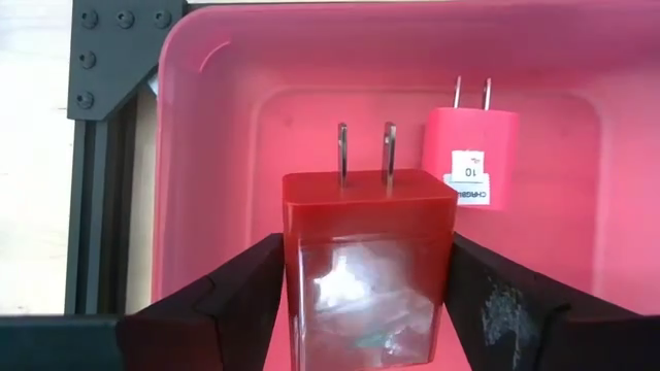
1. Which sits in front relative to the camera, point (525, 213) or point (183, 22)? Tell me briefly.
Point (183, 22) is in front.
2. Work out how far point (61, 72) is from point (183, 22). [millimeters] A rough figure will do. Tell me briefly.
Just about 118 mm.
3. Point (628, 216) and point (244, 303): which of them is farther from the lens? Tell me briefly.
The farther one is point (628, 216).
4. Depth to point (382, 198), please. [millimeters] A rough figure will do. Tell me briefly.
Roughly 85 mm from the viewpoint.
5. How far are point (525, 213) and point (628, 216) from each other (millimeters)? A rough figure will do. Tell me briefly.
roughly 43 mm
6. What's the depth of point (196, 223) in this frame (millimeters)? A rough figure will do. Tell me briefly.
137 mm, roughly.
